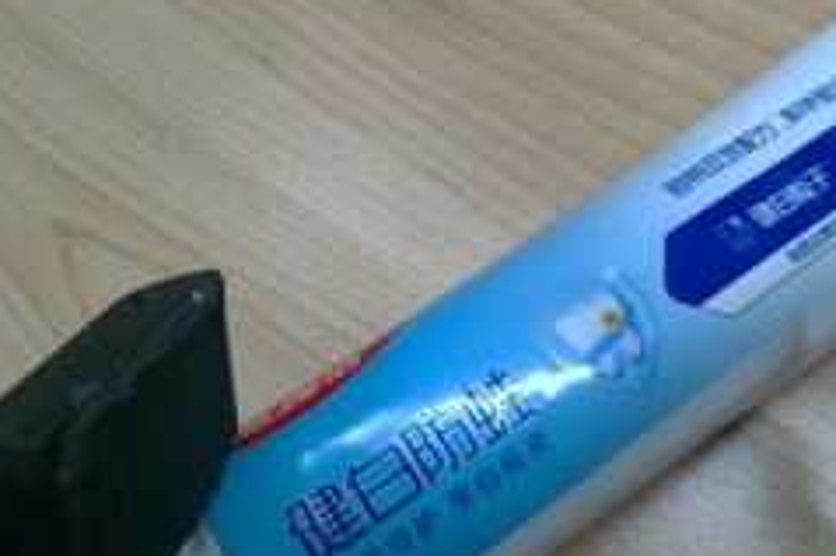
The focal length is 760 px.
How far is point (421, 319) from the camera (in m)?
0.106
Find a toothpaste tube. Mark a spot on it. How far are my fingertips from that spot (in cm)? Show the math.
Where the fingertips would meet: pixel (545, 309), depth ≈ 11.2 cm
Toothpaste tube: pixel (411, 480), depth ≈ 9.3 cm
Forward = object depth − fingertip depth = 9.3 − 11.2 = -1.9 cm
Right of the fingertips ≈ -1.8 cm
Down from the fingertips ≈ 2.0 cm
Distance = √(forward² + right² + down²) = √((-1.9)² + (-1.8)² + 2.0²) = 3.3 cm
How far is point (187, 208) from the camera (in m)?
0.157
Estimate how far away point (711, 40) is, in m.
0.163
